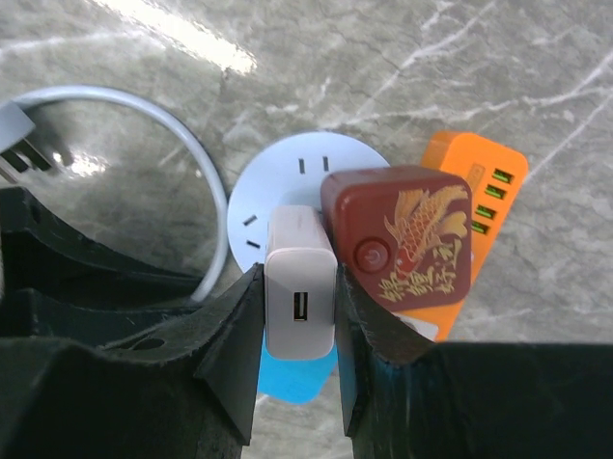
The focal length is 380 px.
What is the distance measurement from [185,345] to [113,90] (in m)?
0.184

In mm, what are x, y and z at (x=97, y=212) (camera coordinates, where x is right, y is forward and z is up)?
(-124, 226, 10)

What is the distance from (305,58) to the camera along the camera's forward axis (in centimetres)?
21.2

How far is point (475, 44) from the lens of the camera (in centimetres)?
21.7

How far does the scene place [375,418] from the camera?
2.42 inches

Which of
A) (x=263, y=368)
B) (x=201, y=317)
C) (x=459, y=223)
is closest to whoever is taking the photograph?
(x=201, y=317)

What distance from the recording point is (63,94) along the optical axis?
0.205 meters

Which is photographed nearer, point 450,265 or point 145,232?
point 450,265

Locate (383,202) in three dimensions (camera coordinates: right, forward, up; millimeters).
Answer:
(30, 147, 11)

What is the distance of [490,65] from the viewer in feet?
0.723

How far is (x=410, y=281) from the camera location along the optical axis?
15.7cm

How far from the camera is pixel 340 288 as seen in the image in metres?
0.130

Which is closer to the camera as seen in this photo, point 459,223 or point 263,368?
point 459,223

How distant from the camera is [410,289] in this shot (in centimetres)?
15.8

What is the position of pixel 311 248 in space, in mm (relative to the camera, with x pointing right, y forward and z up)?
(2, 138, -7)

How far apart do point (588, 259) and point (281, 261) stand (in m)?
0.242

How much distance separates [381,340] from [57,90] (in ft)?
0.720

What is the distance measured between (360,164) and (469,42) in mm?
99

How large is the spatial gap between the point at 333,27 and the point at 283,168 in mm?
85

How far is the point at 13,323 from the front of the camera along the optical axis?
0.394 ft

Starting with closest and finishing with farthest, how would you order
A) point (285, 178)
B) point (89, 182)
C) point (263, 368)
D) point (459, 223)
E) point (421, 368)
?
point (421, 368) < point (459, 223) < point (285, 178) < point (89, 182) < point (263, 368)

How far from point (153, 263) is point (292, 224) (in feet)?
0.392

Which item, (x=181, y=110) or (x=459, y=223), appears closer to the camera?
(x=459, y=223)
